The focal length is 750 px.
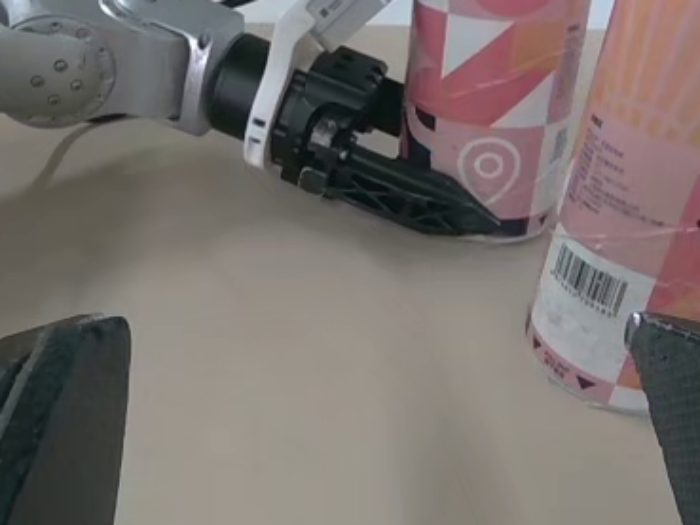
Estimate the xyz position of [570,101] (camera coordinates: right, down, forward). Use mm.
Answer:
(88, -65, 304)

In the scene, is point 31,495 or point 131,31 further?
point 131,31

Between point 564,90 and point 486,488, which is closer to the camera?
point 486,488

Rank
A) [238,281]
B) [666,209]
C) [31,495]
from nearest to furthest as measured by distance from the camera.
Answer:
[31,495] → [666,209] → [238,281]

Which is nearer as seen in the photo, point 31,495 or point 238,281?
point 31,495

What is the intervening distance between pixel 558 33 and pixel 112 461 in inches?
9.49

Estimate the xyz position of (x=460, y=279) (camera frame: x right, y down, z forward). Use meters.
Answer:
(0.044, 0.007, 0.300)

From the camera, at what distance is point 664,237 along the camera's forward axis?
21.2cm

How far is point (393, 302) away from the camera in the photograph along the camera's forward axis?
284 mm

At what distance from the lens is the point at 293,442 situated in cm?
22.0

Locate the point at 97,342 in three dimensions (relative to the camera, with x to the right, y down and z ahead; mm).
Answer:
(-29, 9, 84)

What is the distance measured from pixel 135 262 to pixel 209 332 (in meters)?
0.054

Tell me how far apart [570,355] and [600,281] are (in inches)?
1.17

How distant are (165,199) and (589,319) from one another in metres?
0.191

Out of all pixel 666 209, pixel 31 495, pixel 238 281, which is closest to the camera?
pixel 31 495

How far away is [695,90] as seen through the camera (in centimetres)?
19.2

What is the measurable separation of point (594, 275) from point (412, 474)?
0.082 m

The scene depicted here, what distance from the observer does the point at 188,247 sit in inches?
11.97

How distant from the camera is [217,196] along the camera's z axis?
341 mm

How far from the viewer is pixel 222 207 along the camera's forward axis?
0.333 metres

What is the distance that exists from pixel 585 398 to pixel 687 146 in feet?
0.297

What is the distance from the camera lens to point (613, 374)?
24.0 cm

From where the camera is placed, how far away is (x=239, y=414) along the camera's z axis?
22.8 centimetres
